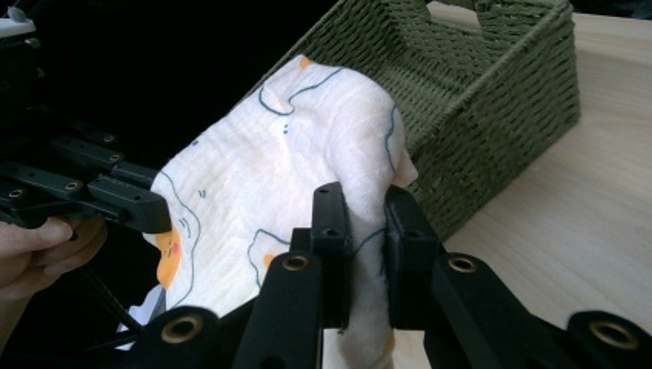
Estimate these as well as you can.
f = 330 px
Between point (305,248) and point (294,129), the one lying at greater depth is point (294,129).
Of the pair the cloth at pixel (269,200) and point (443,37), the one farther out is point (443,37).
Point (20,145) is at a depth of 182 mm.
Point (77,149) and point (203,285) differ in depth, and the closer of them is point (203,285).
Relative to the camera, point (229,292) sits at a depth of 120 mm.
Taking depth into account, the cloth at pixel (269,200) and point (443,37) are 341 mm apart.
The distance separating point (20,145) and point (305,248) is roughly 195 mm.
The estimated distance from point (229,292) to point (294,129) is 64 mm.
